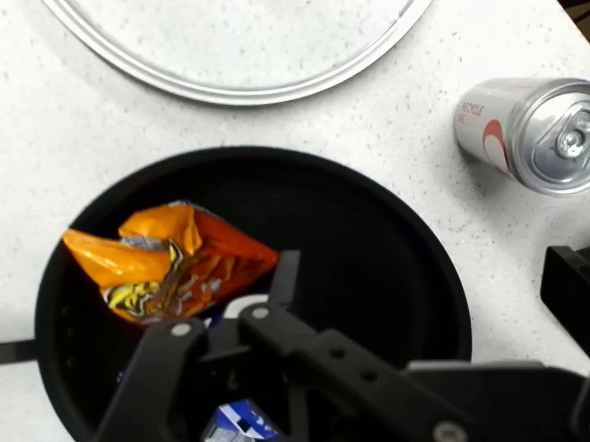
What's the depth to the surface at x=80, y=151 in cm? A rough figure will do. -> 32 cm.
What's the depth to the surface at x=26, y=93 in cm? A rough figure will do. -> 31 cm.
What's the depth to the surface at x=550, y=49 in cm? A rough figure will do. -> 28 cm.
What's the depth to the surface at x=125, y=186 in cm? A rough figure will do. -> 27 cm.
